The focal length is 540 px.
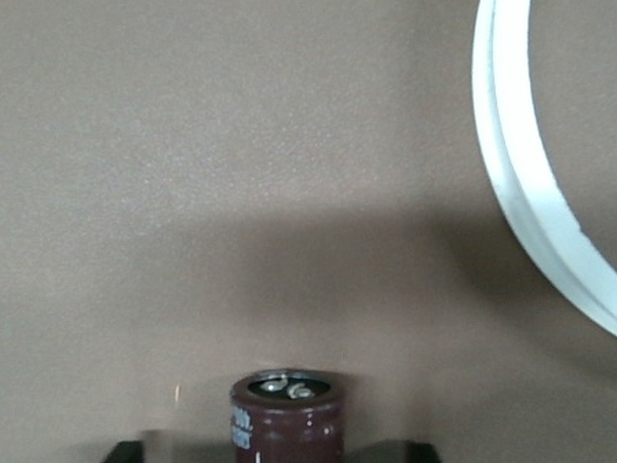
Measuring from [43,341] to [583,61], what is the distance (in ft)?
0.55

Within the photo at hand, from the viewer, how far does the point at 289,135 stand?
14.7cm

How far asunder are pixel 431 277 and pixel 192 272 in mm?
67

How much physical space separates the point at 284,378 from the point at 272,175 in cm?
5.5

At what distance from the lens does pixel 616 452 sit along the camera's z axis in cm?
14.3

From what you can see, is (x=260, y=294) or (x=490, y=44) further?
(x=260, y=294)

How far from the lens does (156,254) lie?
15.1cm

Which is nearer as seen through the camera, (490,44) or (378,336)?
(490,44)

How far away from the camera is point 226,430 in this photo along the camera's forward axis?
151mm

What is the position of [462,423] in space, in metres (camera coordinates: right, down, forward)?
(0.043, 0.054, 0.146)

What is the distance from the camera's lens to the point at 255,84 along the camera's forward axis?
14.8 cm

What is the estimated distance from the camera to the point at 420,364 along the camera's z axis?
14.6 centimetres

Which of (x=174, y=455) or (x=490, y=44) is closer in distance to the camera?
(x=490, y=44)

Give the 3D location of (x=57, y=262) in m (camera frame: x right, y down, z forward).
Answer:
(-0.072, 0.009, 0.153)

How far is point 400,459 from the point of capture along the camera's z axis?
0.15 metres

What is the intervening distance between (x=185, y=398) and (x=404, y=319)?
0.07 metres

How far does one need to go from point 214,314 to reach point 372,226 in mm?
51

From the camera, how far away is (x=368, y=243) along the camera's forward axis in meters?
0.15

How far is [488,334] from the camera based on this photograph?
0.474 feet

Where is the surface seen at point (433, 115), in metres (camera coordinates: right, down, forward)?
(0.033, -0.030, 0.144)

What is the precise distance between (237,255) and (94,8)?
78 mm
